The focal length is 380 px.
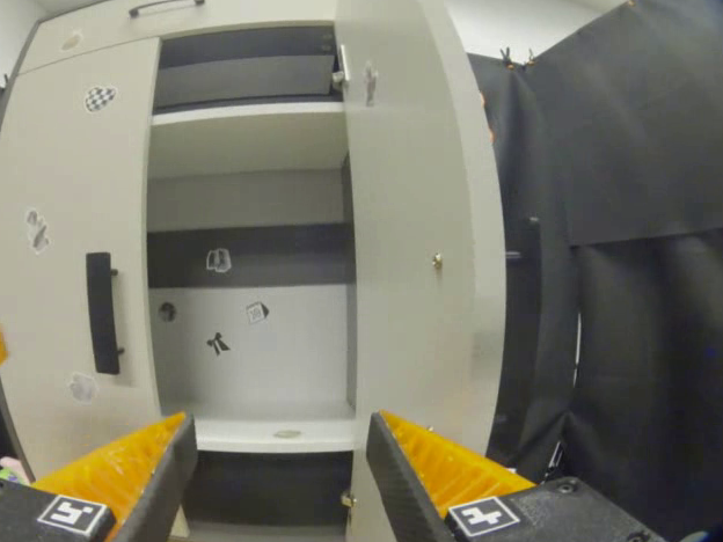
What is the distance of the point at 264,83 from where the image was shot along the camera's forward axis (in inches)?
22.31

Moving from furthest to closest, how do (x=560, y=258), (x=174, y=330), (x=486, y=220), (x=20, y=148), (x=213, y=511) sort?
(x=560, y=258) → (x=174, y=330) → (x=213, y=511) → (x=20, y=148) → (x=486, y=220)

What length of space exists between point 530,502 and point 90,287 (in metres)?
0.397

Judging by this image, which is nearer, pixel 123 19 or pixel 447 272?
pixel 447 272

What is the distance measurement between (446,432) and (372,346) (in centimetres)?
17.9

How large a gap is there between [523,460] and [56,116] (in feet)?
5.104

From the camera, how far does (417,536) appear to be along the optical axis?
3.04 inches

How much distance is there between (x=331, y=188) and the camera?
68.0 cm

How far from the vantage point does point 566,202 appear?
1.042m

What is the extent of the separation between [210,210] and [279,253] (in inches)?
6.53

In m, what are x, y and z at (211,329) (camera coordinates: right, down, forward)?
(-0.291, 0.132, 0.675)

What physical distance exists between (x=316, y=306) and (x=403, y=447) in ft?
1.912

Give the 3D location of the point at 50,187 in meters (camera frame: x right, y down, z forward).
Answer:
(-0.363, -0.121, 0.317)

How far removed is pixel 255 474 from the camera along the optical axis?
1.838 ft

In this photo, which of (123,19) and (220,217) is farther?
(220,217)

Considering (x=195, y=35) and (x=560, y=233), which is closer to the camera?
(x=195, y=35)

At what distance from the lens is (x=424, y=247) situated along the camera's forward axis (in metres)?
0.196

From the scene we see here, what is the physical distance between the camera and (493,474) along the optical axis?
96mm

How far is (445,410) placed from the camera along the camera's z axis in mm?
160

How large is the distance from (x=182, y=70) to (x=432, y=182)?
0.522 metres

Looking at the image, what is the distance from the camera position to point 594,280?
97.2cm

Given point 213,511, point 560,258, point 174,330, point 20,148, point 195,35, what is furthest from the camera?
point 560,258

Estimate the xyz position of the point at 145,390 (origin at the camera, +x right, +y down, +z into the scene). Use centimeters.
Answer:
(-23.8, 15.7, 34.8)
